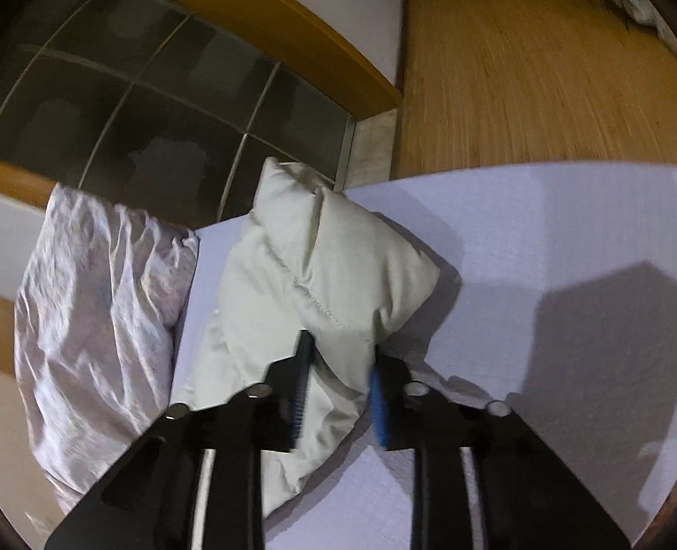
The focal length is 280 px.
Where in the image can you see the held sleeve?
[308, 299]

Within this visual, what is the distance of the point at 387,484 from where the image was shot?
8.7 centimetres

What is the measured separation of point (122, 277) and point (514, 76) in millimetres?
1302

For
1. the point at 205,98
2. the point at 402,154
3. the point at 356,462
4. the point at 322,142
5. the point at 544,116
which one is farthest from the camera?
the point at 322,142

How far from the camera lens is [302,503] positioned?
4.52 inches

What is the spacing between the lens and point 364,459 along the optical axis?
100 millimetres

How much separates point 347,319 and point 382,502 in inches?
3.29

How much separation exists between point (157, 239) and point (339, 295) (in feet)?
1.152

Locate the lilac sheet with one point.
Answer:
(539,247)

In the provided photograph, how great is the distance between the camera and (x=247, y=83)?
0.900 m

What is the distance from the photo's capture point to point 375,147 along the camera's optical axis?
113.3cm

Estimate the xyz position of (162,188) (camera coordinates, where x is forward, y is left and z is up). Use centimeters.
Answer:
(69.9, 55.1, 26.8)

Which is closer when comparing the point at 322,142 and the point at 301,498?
the point at 301,498

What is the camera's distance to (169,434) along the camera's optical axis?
0.057 m

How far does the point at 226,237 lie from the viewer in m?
0.254

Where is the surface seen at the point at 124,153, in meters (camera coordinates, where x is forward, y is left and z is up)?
(0.596, 0.665, 0.371)

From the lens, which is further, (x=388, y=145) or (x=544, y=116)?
(x=388, y=145)

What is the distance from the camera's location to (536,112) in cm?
61.8

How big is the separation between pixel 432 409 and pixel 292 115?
123.7 centimetres
